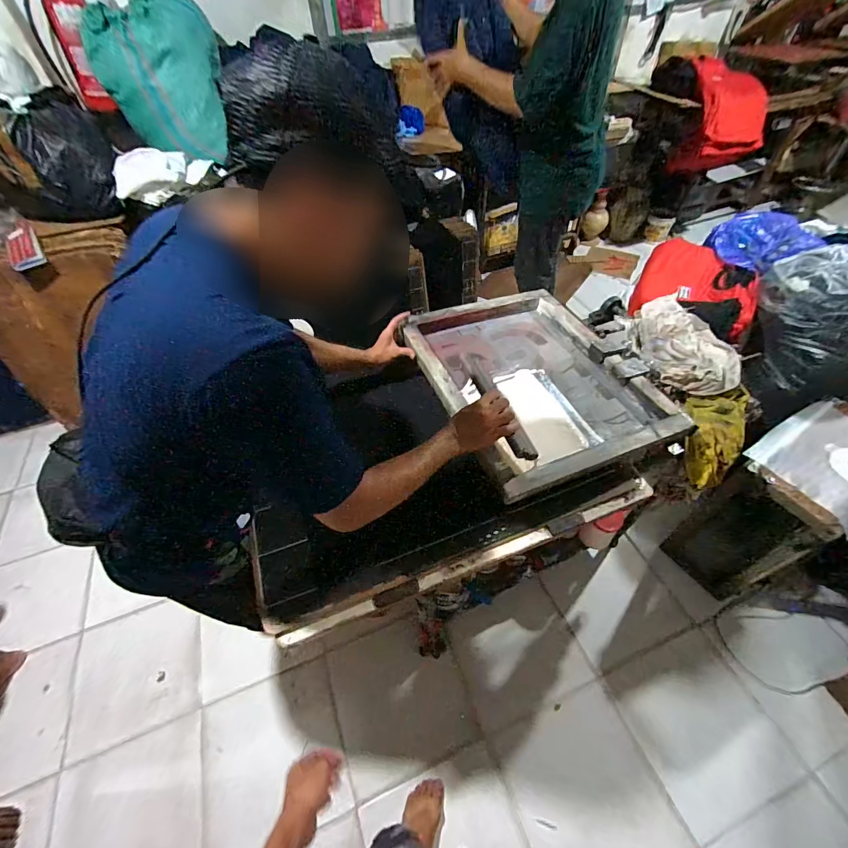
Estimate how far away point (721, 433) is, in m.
0.879
